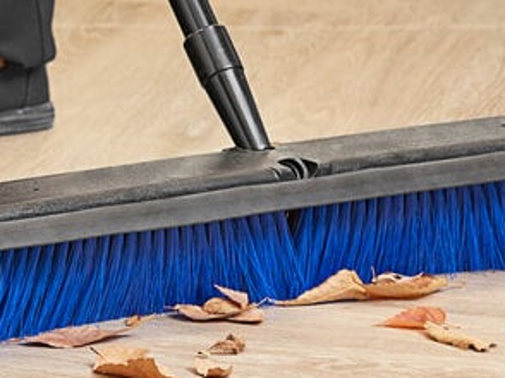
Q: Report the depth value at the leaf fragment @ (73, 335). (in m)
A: 2.800 meters.
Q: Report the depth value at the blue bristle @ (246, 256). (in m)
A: 2.834 meters.
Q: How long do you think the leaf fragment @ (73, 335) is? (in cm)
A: 9.2 centimeters.
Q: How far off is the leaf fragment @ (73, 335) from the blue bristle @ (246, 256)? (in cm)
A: 15.5 centimeters.
